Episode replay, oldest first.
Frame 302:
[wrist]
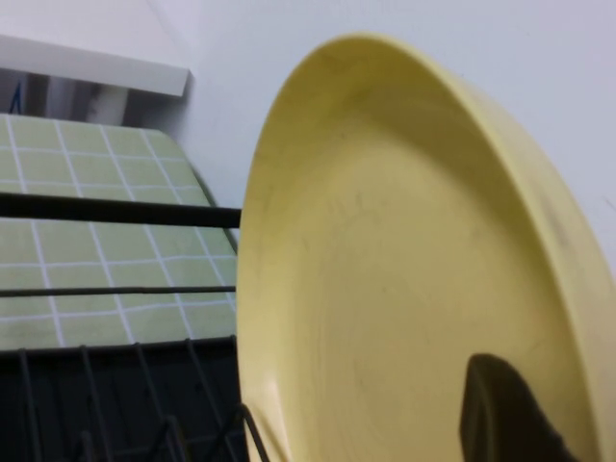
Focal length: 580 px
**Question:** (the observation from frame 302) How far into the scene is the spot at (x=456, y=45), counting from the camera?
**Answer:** I'd say 34.5 centimeters.

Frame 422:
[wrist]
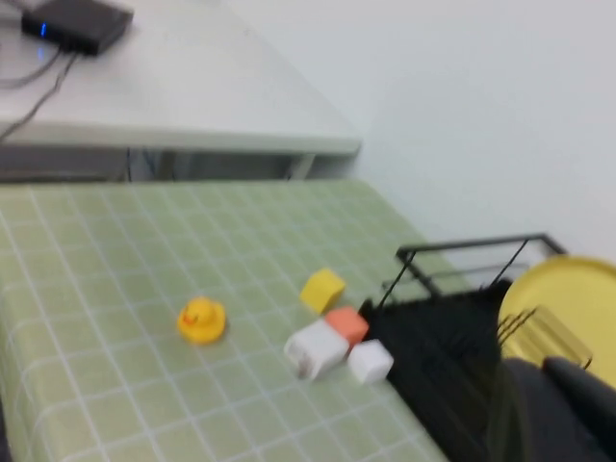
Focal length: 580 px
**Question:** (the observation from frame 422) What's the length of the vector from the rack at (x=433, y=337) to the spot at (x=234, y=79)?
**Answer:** Somewhere around 60.8 centimeters.

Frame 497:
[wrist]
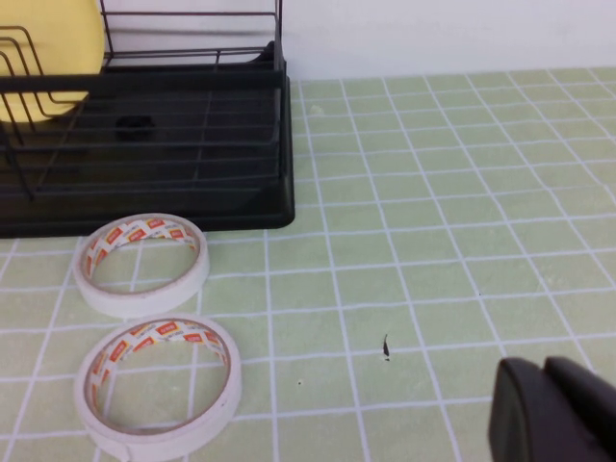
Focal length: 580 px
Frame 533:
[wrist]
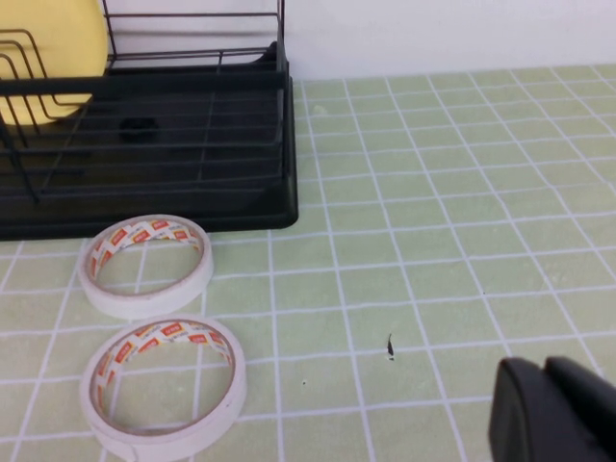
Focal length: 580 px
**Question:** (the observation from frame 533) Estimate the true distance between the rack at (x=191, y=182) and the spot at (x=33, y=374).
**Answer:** About 19.4 centimeters apart.

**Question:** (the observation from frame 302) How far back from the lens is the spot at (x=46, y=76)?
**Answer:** That's 64.4 centimeters.

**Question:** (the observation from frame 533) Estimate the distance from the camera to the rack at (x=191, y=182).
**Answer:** Somewhere near 48.3 centimeters.

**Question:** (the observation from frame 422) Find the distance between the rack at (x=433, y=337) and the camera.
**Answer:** That's 68.4 centimeters.

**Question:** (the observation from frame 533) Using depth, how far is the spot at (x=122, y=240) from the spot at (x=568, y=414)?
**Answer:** 40.0 centimeters or so.

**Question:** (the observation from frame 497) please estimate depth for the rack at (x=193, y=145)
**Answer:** I'd estimate 52.1 centimeters.

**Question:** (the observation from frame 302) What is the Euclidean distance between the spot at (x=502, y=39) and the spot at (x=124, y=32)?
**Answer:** roughly 50.0 centimeters

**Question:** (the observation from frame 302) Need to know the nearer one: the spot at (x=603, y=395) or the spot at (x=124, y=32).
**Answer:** The spot at (x=603, y=395) is the nearer one.

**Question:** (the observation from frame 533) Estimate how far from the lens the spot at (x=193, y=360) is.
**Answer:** Looks like 36.7 centimeters.

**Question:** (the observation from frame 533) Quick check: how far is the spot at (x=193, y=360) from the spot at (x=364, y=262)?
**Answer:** Around 14.6 centimeters.

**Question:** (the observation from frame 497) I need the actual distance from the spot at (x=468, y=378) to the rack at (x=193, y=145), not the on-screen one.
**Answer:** The distance is about 30.9 centimeters.

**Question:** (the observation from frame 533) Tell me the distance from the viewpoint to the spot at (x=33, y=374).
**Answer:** It's 35.9 centimeters away.

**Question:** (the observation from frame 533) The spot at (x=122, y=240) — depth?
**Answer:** Its depth is about 44.8 centimeters.

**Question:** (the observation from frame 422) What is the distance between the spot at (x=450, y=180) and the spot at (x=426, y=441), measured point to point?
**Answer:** Around 47.3 centimeters.

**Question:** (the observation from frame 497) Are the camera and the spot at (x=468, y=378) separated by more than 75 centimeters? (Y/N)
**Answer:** N

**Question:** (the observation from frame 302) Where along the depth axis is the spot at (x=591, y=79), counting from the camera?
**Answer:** About 27.7 centimeters.

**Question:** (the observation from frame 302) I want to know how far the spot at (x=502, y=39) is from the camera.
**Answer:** It's 31.8 centimeters away.

